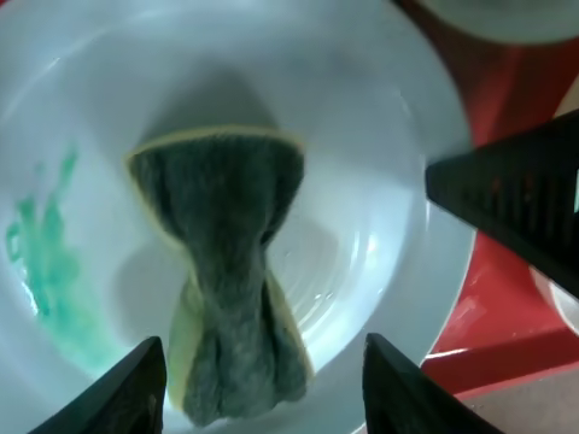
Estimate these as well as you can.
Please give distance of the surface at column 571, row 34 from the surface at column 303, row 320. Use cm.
15 centimeters
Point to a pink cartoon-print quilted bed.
I can't find the pink cartoon-print quilted bed in this picture.
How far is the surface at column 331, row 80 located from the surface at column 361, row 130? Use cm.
2 centimeters
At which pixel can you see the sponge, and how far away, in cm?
column 223, row 241, 11 centimeters
